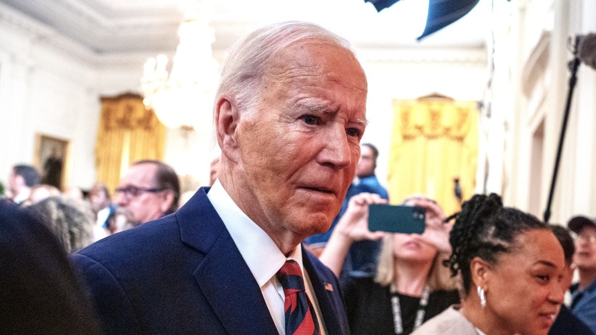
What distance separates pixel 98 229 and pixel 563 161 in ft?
12.5

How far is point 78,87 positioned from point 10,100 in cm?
240

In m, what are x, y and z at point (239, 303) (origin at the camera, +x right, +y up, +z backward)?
(-0.12, -0.28, -1.26)

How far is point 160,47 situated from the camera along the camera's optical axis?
1453cm

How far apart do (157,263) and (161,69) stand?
858 cm

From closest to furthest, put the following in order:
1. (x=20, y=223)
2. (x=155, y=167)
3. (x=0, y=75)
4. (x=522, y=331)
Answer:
(x=20, y=223)
(x=522, y=331)
(x=155, y=167)
(x=0, y=75)

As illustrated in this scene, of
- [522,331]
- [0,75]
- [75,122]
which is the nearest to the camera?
[522,331]

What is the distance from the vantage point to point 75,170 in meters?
14.8

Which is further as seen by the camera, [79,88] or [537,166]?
[79,88]

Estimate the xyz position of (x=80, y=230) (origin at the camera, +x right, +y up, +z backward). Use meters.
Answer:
(-0.99, -0.29, -2.85)

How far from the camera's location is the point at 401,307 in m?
3.12

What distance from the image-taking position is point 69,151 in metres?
14.5

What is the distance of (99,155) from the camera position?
593 inches

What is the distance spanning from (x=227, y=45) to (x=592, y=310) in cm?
1167

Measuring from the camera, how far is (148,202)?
4016 mm

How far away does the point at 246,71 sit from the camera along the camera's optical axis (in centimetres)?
138

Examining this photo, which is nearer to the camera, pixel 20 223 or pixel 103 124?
pixel 20 223

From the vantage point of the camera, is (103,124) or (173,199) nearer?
(173,199)

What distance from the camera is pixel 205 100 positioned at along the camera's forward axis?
387 inches

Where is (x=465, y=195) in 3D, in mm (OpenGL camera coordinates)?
(3361, -569, -12562)

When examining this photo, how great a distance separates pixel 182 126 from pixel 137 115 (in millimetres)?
5317

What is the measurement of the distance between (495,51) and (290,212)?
57 centimetres

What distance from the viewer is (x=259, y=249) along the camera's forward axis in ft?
4.50
